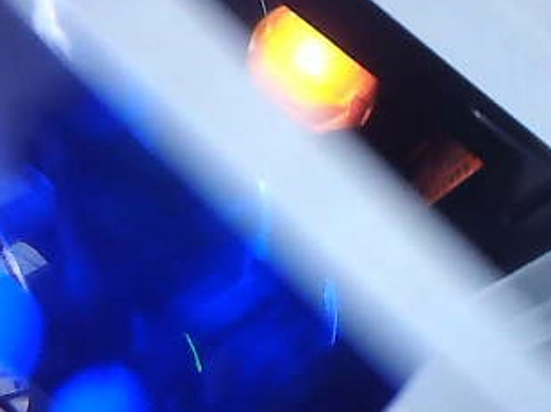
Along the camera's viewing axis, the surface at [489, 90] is 24.2 cm out.
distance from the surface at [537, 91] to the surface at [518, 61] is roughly 1.2 cm
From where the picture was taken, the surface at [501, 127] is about 24.9 cm away.
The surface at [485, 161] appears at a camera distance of 26.6 cm.
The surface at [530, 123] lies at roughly 24.3 cm from the camera.
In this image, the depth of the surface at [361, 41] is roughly 25.2 cm.
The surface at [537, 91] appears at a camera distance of 25.0 cm.
